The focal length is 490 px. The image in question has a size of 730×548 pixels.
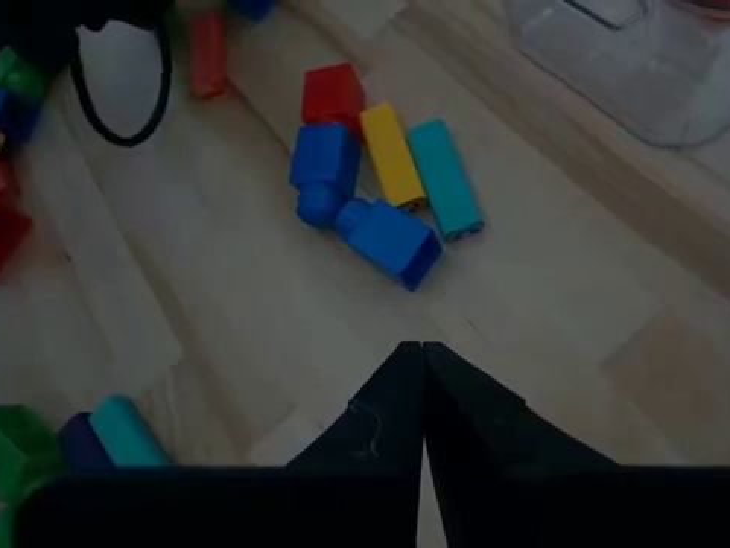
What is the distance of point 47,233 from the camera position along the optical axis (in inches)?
15.93

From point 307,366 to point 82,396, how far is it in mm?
169

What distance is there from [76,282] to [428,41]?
1.027 ft

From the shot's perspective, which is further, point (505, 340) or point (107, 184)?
point (107, 184)

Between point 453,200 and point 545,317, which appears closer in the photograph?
point 545,317

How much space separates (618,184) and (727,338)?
9.5 centimetres

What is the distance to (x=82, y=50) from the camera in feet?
1.545

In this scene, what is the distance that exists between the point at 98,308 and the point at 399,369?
338 millimetres

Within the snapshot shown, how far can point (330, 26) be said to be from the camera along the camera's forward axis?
375 millimetres

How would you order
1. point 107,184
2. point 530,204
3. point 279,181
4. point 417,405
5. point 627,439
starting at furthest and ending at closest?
point 107,184
point 279,181
point 530,204
point 627,439
point 417,405

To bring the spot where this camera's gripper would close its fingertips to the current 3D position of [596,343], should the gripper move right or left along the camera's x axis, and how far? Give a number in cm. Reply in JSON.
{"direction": "right", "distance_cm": 10.4}

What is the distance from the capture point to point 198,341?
32.4 centimetres

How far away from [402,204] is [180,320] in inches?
6.63

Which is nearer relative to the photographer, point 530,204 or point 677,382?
point 677,382

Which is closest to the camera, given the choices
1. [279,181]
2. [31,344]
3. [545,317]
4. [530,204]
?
[545,317]

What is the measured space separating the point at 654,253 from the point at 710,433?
0.293 ft

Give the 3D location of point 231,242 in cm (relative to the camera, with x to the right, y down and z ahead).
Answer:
(-9.1, -2.1, 34.1)

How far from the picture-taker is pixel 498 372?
25.7 cm

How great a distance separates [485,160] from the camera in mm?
298

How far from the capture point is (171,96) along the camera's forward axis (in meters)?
0.408

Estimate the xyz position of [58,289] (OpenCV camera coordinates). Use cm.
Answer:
(-23.4, 1.2, 38.1)

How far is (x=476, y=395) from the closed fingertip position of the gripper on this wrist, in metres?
0.032

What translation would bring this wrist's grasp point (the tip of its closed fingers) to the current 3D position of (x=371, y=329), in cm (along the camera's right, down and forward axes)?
(-0.9, 1.3, 17.9)

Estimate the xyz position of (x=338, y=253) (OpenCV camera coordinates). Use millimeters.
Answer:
(-16, -13, 311)

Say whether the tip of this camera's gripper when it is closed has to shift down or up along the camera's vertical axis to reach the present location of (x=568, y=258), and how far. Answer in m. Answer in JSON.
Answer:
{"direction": "up", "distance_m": 0.028}

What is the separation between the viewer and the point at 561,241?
268mm

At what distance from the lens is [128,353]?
0.339 m
